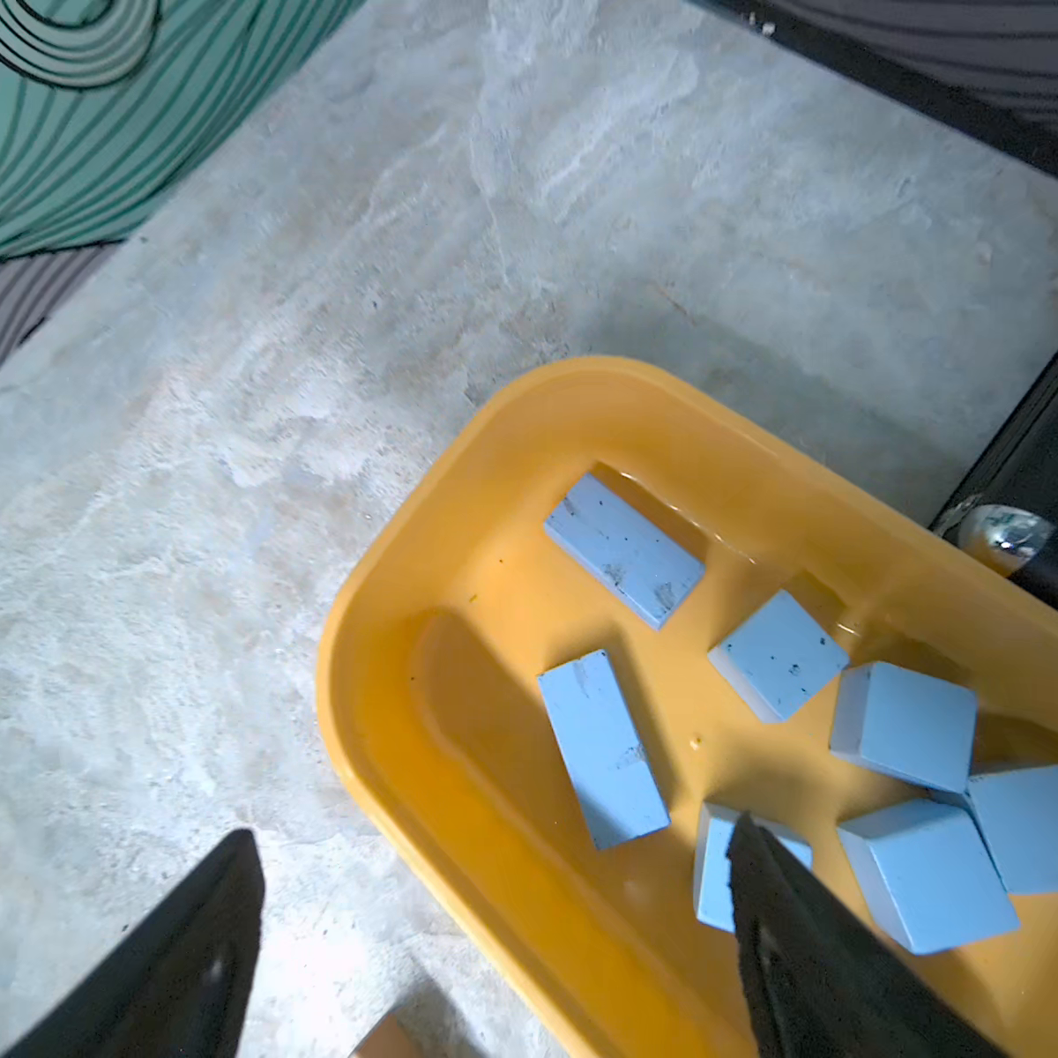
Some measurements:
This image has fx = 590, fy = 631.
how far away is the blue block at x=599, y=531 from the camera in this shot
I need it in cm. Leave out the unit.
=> 24
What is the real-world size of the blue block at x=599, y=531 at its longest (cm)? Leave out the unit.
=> 6
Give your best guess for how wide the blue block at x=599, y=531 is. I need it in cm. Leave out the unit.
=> 3
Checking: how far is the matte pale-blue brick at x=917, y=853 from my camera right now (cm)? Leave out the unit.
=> 18
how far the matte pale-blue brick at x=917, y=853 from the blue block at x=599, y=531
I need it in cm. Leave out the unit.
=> 14
